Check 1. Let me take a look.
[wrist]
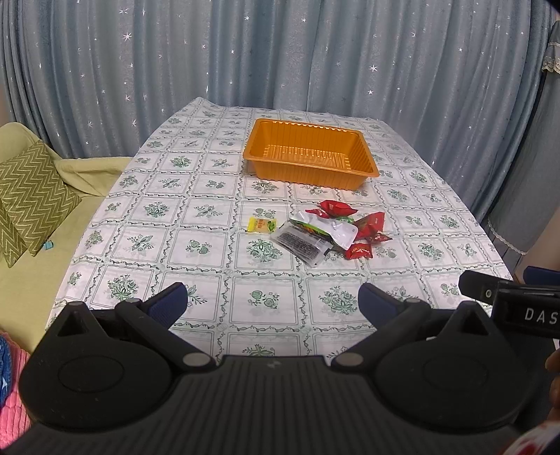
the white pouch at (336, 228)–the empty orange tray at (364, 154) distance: 239 mm.
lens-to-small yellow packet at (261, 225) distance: 427 mm.
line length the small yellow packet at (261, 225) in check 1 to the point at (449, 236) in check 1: 382 mm.
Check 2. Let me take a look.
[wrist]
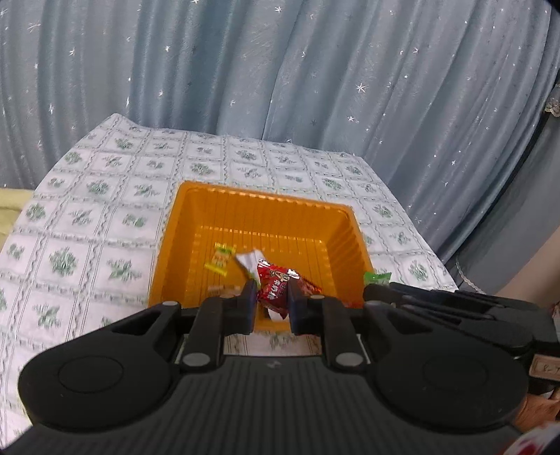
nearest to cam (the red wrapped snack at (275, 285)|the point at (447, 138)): The red wrapped snack at (275, 285).
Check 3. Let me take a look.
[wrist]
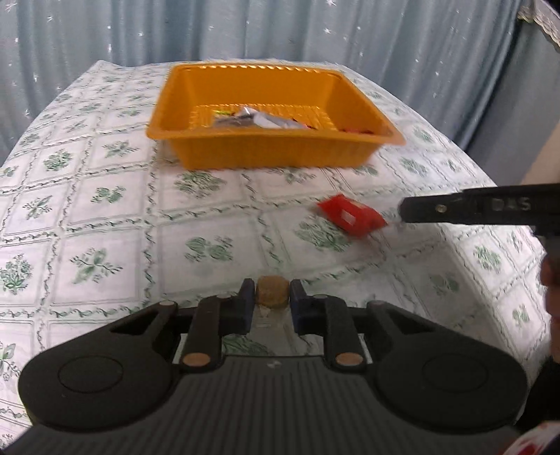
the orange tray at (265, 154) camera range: 264 mm.
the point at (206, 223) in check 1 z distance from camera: 432 mm.
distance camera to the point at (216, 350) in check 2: 64 mm.
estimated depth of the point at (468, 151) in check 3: 1086 mm.
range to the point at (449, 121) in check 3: 1056 mm.
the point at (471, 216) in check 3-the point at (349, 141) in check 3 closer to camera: The point at (471, 216) in check 3.
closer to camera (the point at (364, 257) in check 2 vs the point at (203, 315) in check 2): The point at (203, 315) in check 2.
